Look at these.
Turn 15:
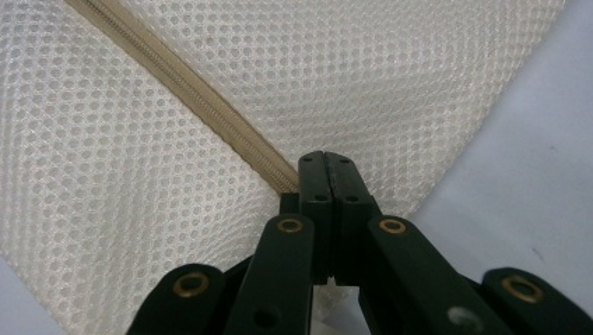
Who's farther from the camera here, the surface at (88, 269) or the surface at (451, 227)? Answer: the surface at (451, 227)
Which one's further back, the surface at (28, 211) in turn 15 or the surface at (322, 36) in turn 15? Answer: the surface at (322, 36) in turn 15
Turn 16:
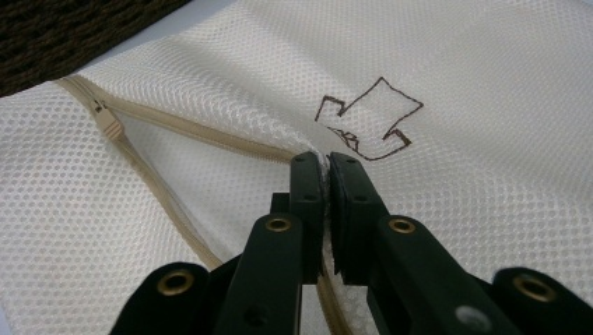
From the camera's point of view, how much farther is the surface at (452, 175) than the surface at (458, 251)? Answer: approx. 0.028 m
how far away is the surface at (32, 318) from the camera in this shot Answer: approx. 0.130 m
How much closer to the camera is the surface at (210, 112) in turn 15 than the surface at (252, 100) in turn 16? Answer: 0.041 m
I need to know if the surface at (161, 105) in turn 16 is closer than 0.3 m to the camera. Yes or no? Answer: yes
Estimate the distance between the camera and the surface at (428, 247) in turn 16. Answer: approx. 0.065 m
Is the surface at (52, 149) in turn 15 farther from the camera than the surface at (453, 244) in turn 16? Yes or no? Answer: no
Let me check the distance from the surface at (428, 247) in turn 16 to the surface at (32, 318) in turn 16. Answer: approx. 0.164 m
